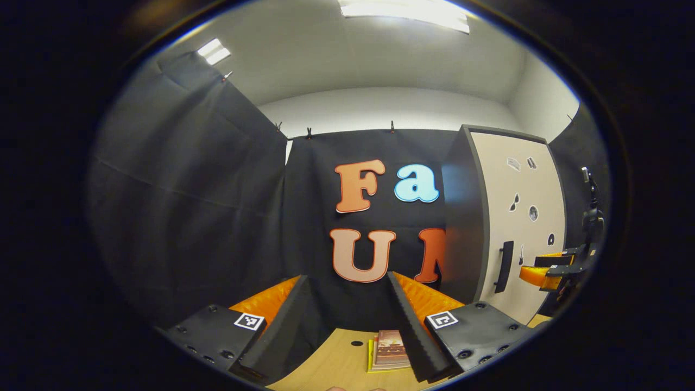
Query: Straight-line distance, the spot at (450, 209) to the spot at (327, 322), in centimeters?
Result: The straight-line distance between the spot at (450, 209) and the spot at (327, 322) is 94.2 cm.
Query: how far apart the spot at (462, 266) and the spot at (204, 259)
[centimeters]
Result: Between the spot at (462, 266) and the spot at (204, 259), the distance is 85.6 cm.
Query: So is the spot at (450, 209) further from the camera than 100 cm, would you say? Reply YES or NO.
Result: NO
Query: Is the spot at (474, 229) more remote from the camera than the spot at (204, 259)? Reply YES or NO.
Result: NO
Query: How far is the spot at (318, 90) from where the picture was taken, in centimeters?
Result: The z-distance from the camera to the spot at (318, 90) is 210.4 cm.
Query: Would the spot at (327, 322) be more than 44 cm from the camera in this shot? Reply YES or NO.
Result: YES
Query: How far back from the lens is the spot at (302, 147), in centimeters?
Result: Along the camera's viewing axis, the spot at (302, 147) is 105.4 cm out.
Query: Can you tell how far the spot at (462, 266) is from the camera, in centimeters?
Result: The distance from the camera to the spot at (462, 266) is 38.7 cm.
